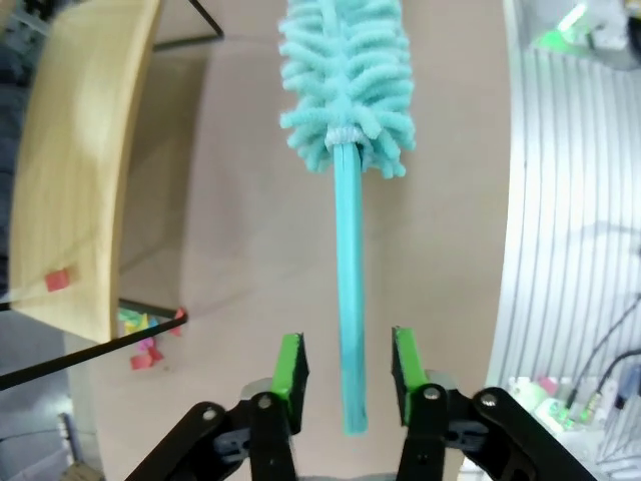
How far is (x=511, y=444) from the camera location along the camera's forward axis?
78 millimetres

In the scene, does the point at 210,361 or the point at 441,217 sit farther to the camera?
the point at 210,361

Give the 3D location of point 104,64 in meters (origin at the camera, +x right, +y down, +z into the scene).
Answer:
(-0.238, -0.196, 0.305)

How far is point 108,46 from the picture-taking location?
0.999 ft

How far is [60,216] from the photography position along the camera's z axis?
1.036 ft

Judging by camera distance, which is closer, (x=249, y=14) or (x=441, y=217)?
(x=441, y=217)

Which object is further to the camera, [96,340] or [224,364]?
[224,364]

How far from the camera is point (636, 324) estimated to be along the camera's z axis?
1.606 ft

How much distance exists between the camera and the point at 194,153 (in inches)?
18.25

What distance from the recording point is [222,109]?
45.6 centimetres

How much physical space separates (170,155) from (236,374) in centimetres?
31.5

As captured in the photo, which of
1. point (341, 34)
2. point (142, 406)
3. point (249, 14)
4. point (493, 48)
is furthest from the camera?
point (142, 406)

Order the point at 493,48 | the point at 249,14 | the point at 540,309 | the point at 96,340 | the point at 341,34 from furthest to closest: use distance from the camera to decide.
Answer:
1. the point at 540,309
2. the point at 249,14
3. the point at 493,48
4. the point at 96,340
5. the point at 341,34

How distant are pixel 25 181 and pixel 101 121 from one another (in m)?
0.15

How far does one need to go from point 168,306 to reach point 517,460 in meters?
0.48

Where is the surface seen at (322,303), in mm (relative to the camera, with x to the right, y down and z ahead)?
(-5, 69, 439)

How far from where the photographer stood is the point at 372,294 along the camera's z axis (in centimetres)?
43.0

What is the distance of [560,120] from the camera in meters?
0.52

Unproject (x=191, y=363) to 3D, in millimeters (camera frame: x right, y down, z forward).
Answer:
(-187, 163, 467)

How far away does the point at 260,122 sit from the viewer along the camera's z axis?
17.63 inches

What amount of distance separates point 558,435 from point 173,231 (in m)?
0.65

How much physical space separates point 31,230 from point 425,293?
477 mm

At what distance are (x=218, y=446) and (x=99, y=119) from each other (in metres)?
0.35
